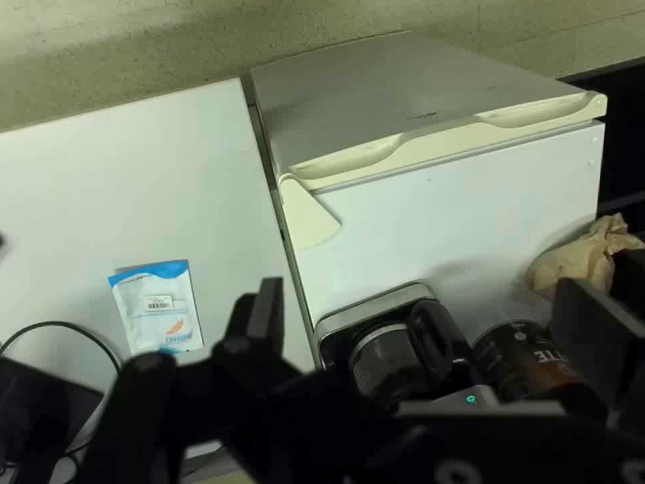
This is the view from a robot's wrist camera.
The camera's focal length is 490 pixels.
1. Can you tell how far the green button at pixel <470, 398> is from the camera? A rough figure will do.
0.59 meters
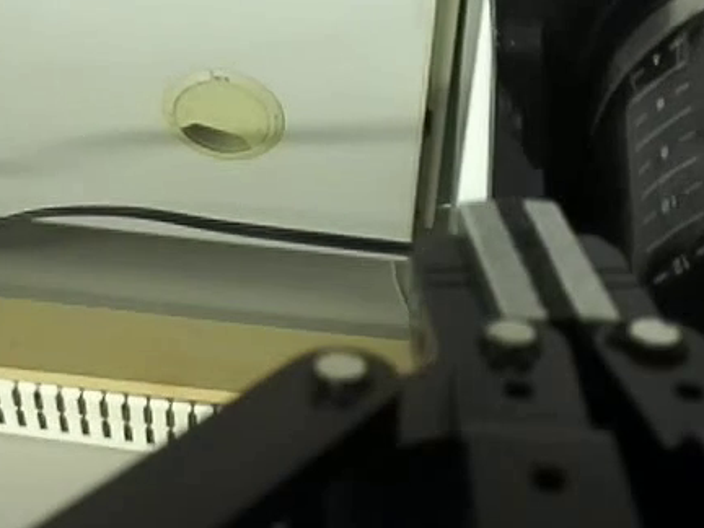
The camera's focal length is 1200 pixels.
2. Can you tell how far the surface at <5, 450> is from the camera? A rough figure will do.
0.72 meters
